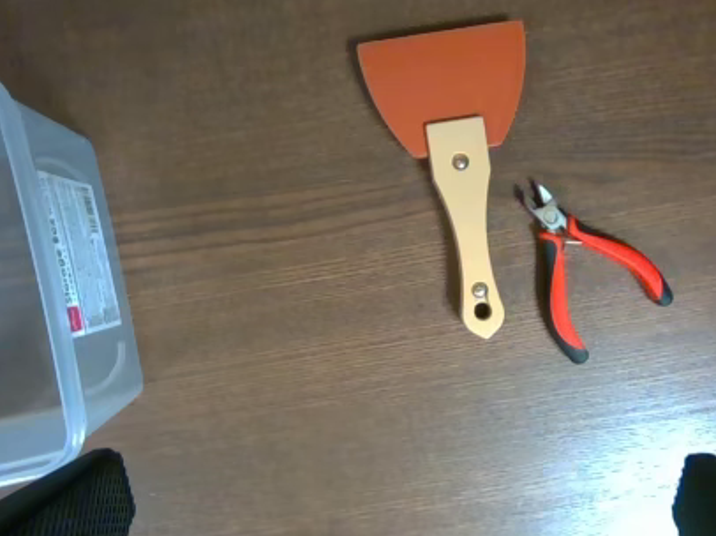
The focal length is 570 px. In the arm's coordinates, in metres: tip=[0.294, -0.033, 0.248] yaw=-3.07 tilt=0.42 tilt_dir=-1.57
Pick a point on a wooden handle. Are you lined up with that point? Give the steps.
Wooden handle: pixel (459, 164)
Going straight down, the gripper lands at: (386, 320)
Error right in the image ≈ 0.043 m
Error up in the image ≈ 0.094 m
Image right, in the arm's axes = (cos(yaw), sin(yaw)) = (cos(-3.07), sin(-3.07)) = (-0.997, -0.072)
Image up, in the arm's axes = (-sin(yaw), cos(yaw)) = (0.072, -0.997)
Move = error right × image right + error up × image up = 0.043 × (-0.997, -0.072) + 0.094 × (0.072, -0.997) = (-0.036, -0.097) m
Target = tip + move = (0.294, -0.033) + (-0.036, -0.097) = (0.258, -0.130) m
Length of the move = √((-0.036)² + (-0.097)²) = 0.103 m
Lined up (within 0.02 m)? 0.103 ≥ 0.02, so no
